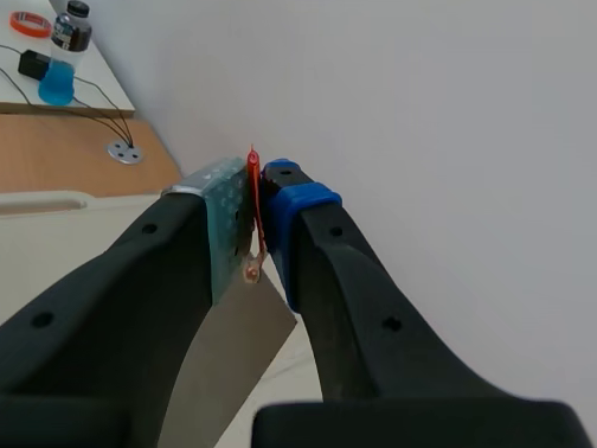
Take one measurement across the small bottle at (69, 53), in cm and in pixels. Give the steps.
True size ≈ 5.5 cm
Edges: (53, 49), (81, 56)
Size in pixels = √((81 - 53)² + (56 - 49)²) = 29 px
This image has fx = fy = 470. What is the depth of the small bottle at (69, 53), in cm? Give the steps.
Depth = focal length · true size / size in pixels = 470 · 5.5 / 29 = 89.1 cm
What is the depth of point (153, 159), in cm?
99.9
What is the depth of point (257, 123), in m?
0.838
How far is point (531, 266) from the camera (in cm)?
53.3
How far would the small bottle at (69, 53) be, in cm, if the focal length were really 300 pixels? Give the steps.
Depth = focal length · true size / size in pixels = 300 · 5.5 / 29 = 56.9 cm
